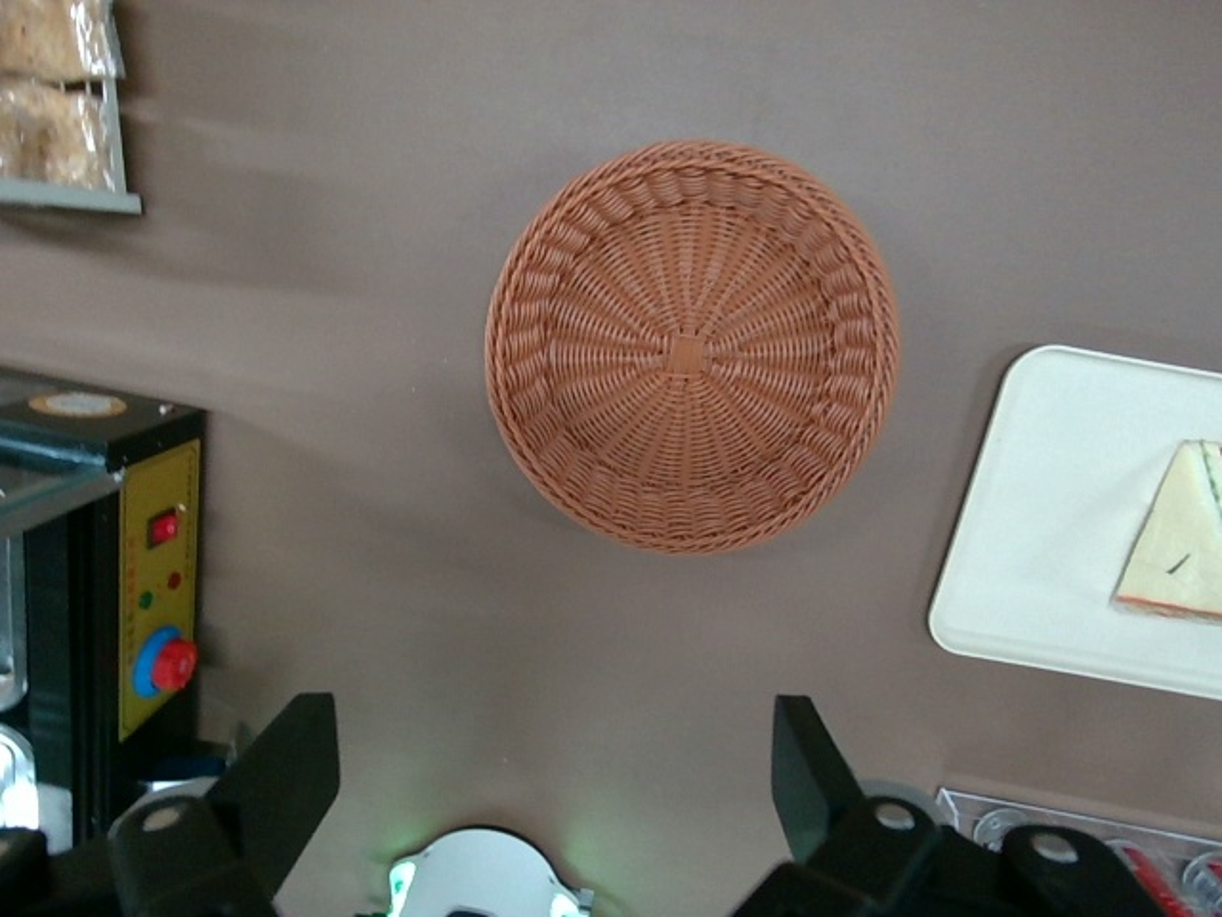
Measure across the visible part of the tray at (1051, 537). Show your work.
Actual size ≈ 27.1 cm
Edge pixels: (1072, 674), (1128, 358)
Apparent size = √((1128 − 1072)² + (674 − 358)²) = 321 px
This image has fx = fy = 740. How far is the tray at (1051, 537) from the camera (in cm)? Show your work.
Depth = focal length × actual size ÷ apparent size = 740 × 27.1 ÷ 321 = 62.5 cm
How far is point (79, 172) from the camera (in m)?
0.519
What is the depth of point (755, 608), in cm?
63.6
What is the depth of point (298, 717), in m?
0.134
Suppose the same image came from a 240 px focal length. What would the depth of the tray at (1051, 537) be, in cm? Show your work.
Depth = focal length × actual size ÷ apparent size = 240 × 27.1 ÷ 321 = 20.3 cm
